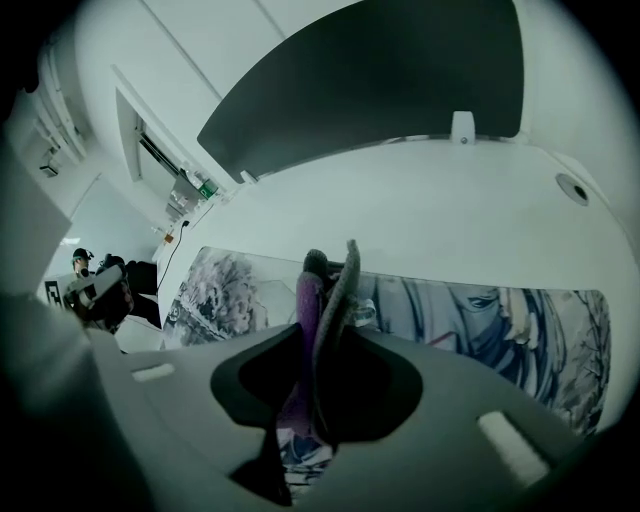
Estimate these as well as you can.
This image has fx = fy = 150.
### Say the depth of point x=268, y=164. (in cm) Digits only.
39.8

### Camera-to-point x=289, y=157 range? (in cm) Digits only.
35.6

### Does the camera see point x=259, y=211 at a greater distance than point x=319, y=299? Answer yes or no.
yes

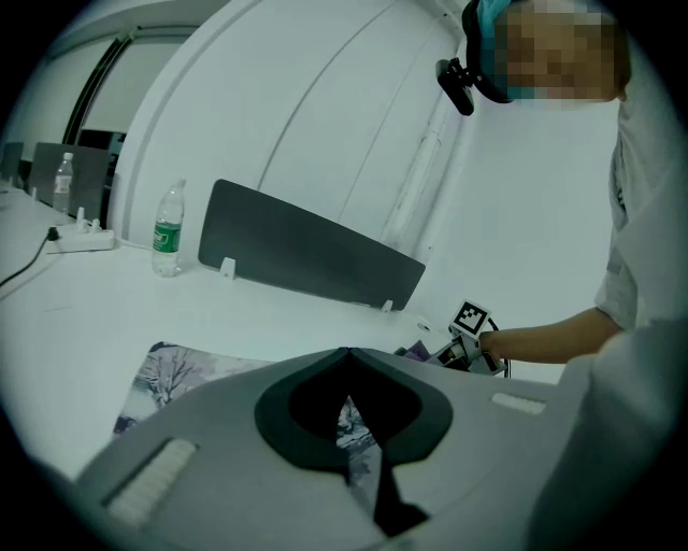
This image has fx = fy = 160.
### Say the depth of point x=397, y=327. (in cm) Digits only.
57.3

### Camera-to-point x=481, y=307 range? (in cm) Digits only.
26.3

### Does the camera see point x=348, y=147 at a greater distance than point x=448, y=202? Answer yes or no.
no

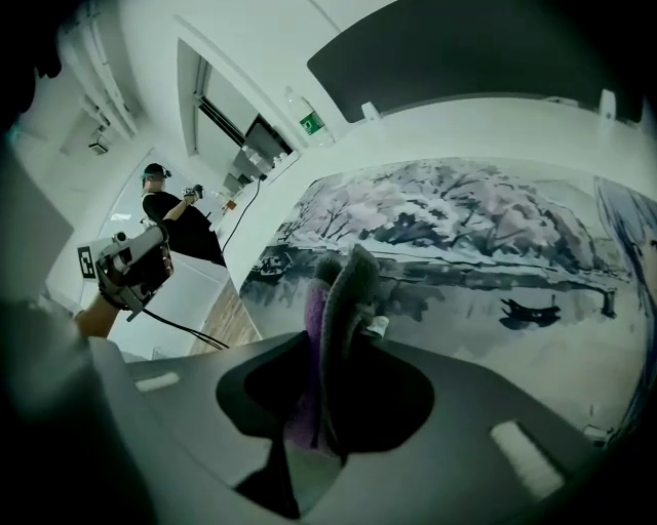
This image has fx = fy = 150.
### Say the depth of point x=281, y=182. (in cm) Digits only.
53.1

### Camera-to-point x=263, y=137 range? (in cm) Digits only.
65.1

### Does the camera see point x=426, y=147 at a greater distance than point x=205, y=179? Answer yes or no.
no

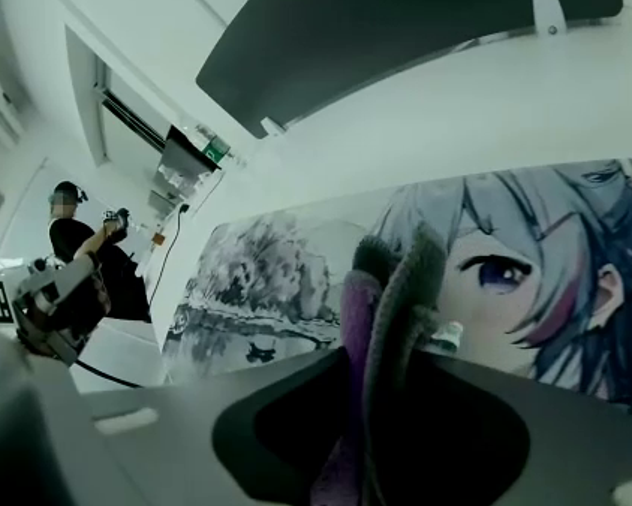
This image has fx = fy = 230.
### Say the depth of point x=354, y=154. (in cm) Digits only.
25.3

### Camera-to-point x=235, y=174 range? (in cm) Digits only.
66.7

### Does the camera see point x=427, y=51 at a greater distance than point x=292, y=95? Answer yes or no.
no

